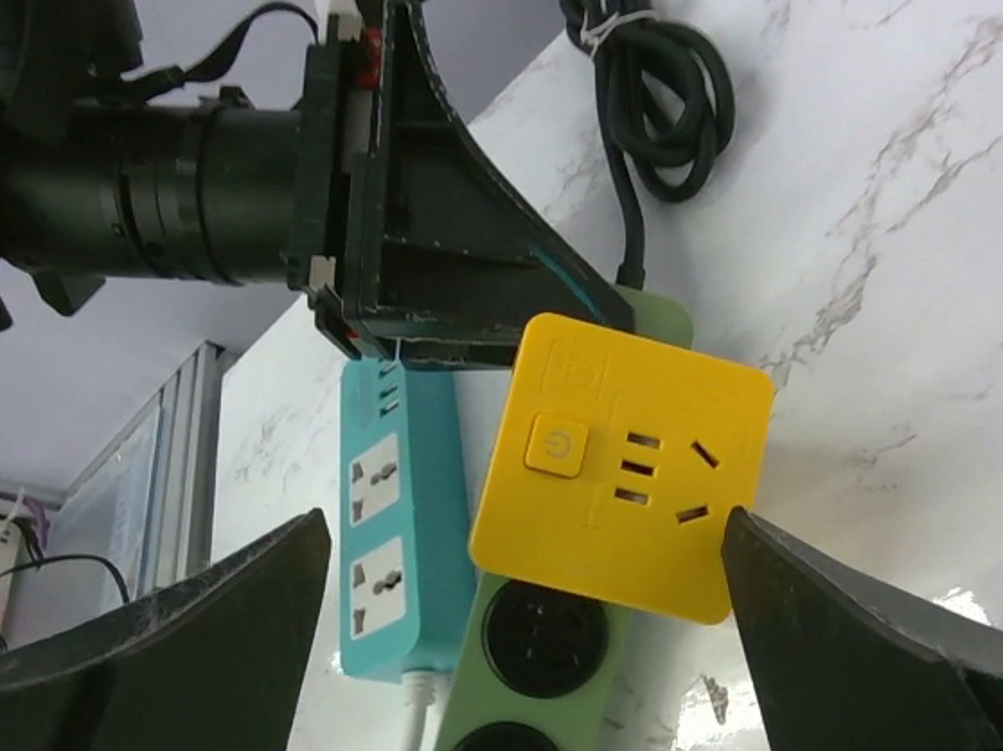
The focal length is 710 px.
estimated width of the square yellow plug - 0.057 m
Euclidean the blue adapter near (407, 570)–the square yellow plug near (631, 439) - 0.144 m
